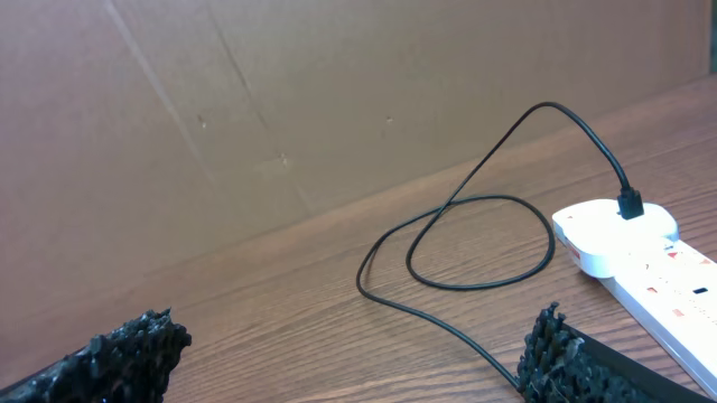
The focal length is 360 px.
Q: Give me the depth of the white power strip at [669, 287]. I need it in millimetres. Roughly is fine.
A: 247 mm
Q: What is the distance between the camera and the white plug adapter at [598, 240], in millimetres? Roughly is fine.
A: 277 mm
